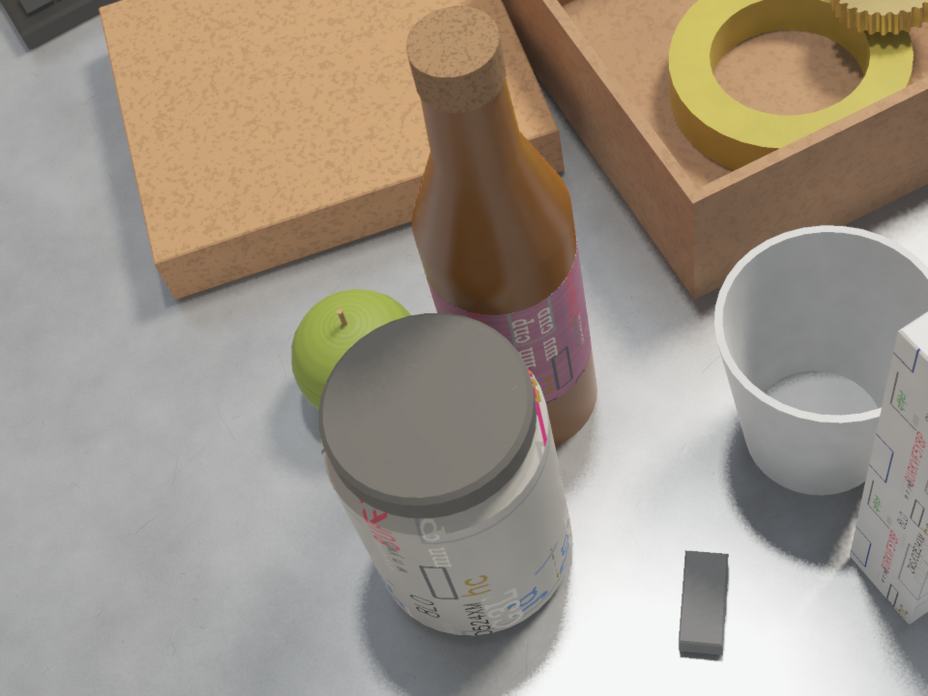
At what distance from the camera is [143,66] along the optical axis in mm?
740

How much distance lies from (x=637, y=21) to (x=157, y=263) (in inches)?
11.01

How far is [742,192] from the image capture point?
60.4 centimetres

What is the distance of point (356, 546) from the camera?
61.9 centimetres

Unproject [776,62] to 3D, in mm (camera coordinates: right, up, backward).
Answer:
(158, 144, -717)

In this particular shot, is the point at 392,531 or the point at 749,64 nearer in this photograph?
the point at 392,531

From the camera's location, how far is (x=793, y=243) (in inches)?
22.07

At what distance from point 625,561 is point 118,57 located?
378 mm

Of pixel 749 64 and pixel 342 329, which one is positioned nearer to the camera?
pixel 342 329

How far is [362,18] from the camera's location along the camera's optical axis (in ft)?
2.408

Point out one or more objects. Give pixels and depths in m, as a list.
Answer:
- cup (816, 349): 0.613 m

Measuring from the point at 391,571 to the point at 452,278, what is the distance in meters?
0.117

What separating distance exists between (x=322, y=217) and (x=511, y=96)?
11.0 cm

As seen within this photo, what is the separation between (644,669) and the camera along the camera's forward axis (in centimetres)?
57.2

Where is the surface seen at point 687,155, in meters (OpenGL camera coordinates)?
(0.110, 0.094, -0.696)

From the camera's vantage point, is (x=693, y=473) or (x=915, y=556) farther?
(x=693, y=473)

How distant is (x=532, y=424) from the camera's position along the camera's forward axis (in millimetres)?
495

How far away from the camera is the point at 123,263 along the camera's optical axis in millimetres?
718
